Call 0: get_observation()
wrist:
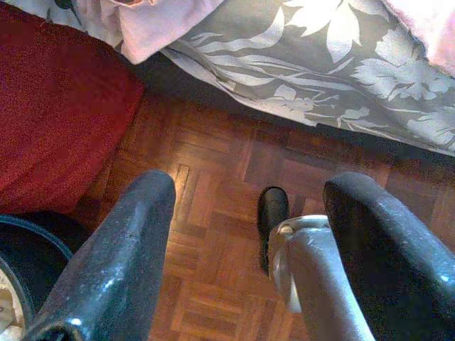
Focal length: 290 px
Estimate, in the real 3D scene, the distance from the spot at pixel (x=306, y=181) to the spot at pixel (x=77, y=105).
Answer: 0.489m
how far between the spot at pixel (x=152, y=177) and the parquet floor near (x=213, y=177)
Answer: 0.568m
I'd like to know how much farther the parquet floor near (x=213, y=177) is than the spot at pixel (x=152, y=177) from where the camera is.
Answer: 0.568m
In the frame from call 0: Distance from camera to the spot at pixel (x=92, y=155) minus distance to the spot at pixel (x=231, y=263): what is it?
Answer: -0.104m
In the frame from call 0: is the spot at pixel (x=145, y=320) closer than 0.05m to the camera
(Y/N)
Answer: N
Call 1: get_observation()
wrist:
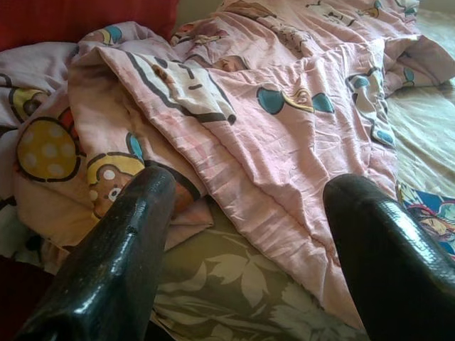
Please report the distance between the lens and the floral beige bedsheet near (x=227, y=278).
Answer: 0.328m
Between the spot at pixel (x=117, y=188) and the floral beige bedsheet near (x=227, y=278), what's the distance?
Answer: 0.162m
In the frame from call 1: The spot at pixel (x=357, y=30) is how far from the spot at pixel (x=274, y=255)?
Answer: 0.875m
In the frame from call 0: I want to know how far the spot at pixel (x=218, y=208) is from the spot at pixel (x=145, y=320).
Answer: 0.595m
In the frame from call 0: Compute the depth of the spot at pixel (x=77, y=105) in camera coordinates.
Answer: 0.467m
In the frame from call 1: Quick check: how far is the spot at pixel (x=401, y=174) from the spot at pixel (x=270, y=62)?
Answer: 0.340m
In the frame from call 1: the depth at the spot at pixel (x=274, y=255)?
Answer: 0.318m
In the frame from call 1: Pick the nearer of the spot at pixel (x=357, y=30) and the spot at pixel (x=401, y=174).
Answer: the spot at pixel (x=401, y=174)
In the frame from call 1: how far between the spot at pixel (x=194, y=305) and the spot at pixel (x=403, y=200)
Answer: 0.314m
